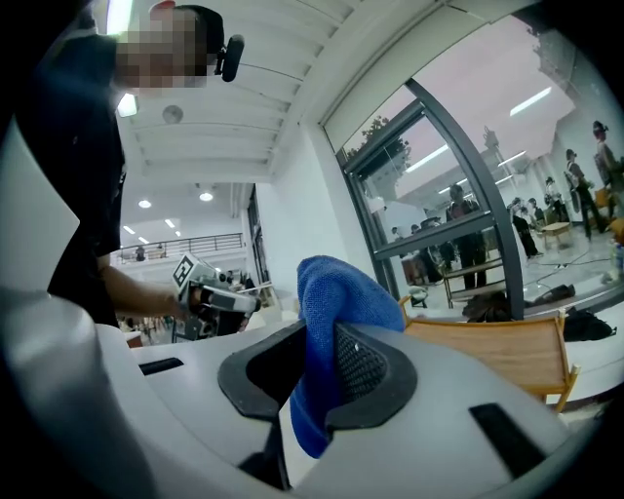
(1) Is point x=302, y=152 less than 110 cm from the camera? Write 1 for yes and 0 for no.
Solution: 0
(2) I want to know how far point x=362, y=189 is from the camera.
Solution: Roughly 124.9 cm
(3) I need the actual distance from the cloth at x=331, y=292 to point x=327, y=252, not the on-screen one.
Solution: Roughly 117.0 cm
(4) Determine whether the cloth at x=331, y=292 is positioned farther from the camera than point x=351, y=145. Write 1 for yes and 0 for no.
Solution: 0
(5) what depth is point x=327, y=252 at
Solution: Roughly 126.5 cm
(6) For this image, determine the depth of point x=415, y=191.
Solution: Roughly 87.9 cm
